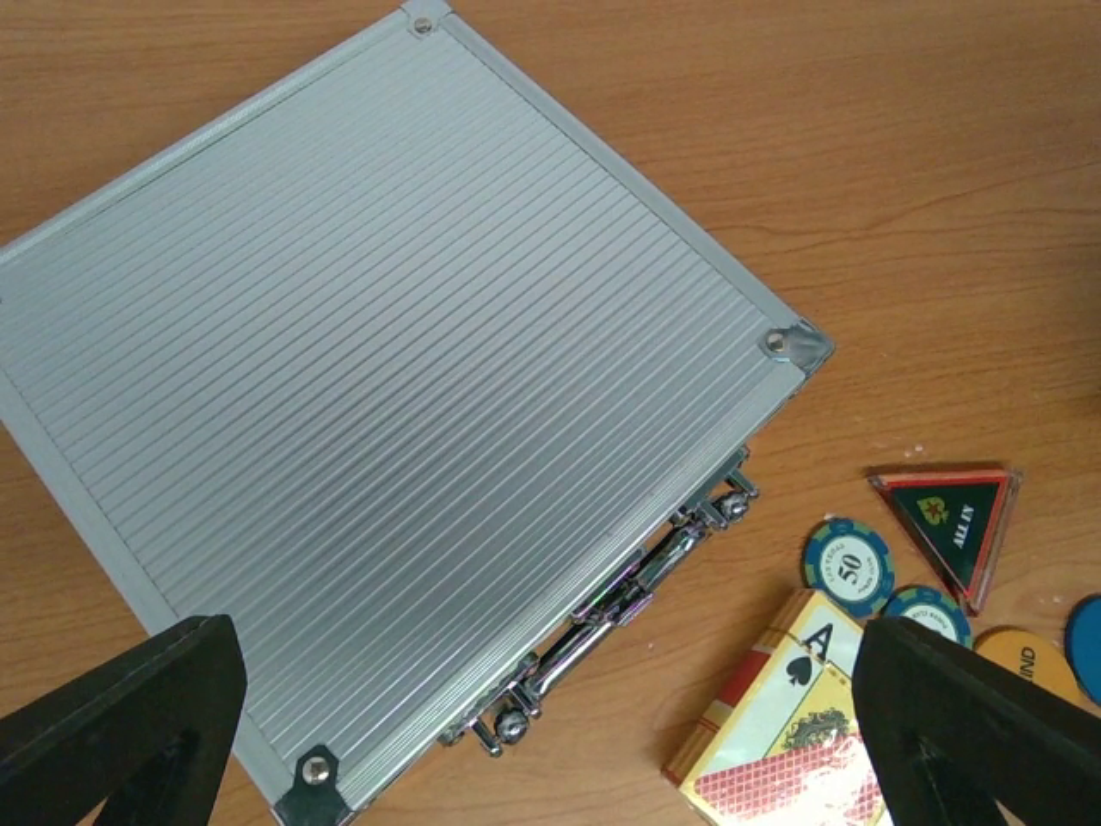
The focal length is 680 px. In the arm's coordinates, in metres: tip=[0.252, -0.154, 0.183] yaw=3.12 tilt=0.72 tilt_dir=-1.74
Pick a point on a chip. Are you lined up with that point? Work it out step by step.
Chip: pixel (1084, 628)
Where the gripper would land if it went straight down: (508, 635)
Error right in the picture ≈ 0.250 m
Error up in the picture ≈ -0.004 m
Picture right, in the arm's axes = (cos(yaw), sin(yaw)) = (cos(3.12), sin(3.12)) = (-1.000, 0.022)
Picture up, in the arm's axes = (-sin(yaw), cos(yaw)) = (-0.022, -1.000)
Move = error right × picture right + error up × picture up = 0.250 × (-1.000, 0.022) + (-0.004) × (-0.022, -1.000) = (-0.250, 0.009) m
Goal = tip + move = (0.252, -0.154) + (-0.250, 0.009) = (0.002, -0.145) m
Distance to move = √((-0.250)² + 0.009²) = 0.250 m
Lined up (within 0.02 m)? 0.250 ≥ 0.02, so no
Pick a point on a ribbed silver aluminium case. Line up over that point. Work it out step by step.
Ribbed silver aluminium case: pixel (369, 370)
Where the gripper would land if it went straight down: (508, 635)
Error right in the picture ≈ -0.043 m
Error up in the picture ≈ 0.075 m
Picture right, in the arm's axes = (cos(yaw), sin(yaw)) = (cos(3.12), sin(3.12)) = (-1.000, 0.022)
Picture up, in the arm's axes = (-sin(yaw), cos(yaw)) = (-0.022, -1.000)
Move = error right × picture right + error up × picture up = -0.043 × (-1.000, 0.022) + 0.075 × (-0.022, -1.000) = (0.041, -0.076) m
Goal = tip + move = (0.252, -0.154) + (0.041, -0.076) = (0.293, -0.230) m
Distance to move = √(0.041² + (-0.076)²) = 0.086 m
Lined up before the move (within 0.02 m)? 0.086 ≥ 0.02, so no
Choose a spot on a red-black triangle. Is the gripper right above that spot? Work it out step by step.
Red-black triangle: pixel (953, 511)
Where the gripper would land if it went straight down: (508, 635)
Error right in the picture ≈ 0.197 m
Error up in the picture ≈ 0.045 m
Picture right, in the arm's axes = (cos(yaw), sin(yaw)) = (cos(3.12), sin(3.12)) = (-1.000, 0.022)
Picture up, in the arm's axes = (-sin(yaw), cos(yaw)) = (-0.022, -1.000)
Move = error right × picture right + error up × picture up = 0.197 × (-1.000, 0.022) + 0.045 × (-0.022, -1.000) = (-0.198, -0.041) m
Goal = tip + move = (0.252, -0.154) + (-0.198, -0.041) = (0.054, -0.195) m
Distance to move = √((-0.198)² + (-0.041)²) = 0.202 m
Lined up (within 0.02 m)? 0.202 ≥ 0.02, so no
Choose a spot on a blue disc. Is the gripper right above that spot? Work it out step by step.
Blue disc: pixel (847, 558)
Where the gripper would land if it went straight down: (508, 635)
Error right in the picture ≈ 0.146 m
Error up in the picture ≈ 0.026 m
Picture right, in the arm's axes = (cos(yaw), sin(yaw)) = (cos(3.12), sin(3.12)) = (-1.000, 0.022)
Picture up, in the arm's axes = (-sin(yaw), cos(yaw)) = (-0.022, -1.000)
Move = error right × picture right + error up × picture up = 0.146 × (-1.000, 0.022) + 0.026 × (-0.022, -1.000) = (-0.147, -0.023) m
Goal = tip + move = (0.252, -0.154) + (-0.147, -0.023) = (0.105, -0.177) m
Distance to move = √((-0.147)² + (-0.023)²) = 0.149 m
Lined up (within 0.02 m)? 0.149 ≥ 0.02, so no
